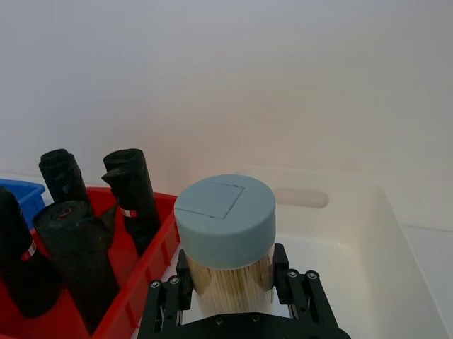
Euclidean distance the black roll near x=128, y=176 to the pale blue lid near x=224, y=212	23 centimeters
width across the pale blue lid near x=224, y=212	4 centimeters
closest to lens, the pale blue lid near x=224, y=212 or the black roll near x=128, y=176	The pale blue lid
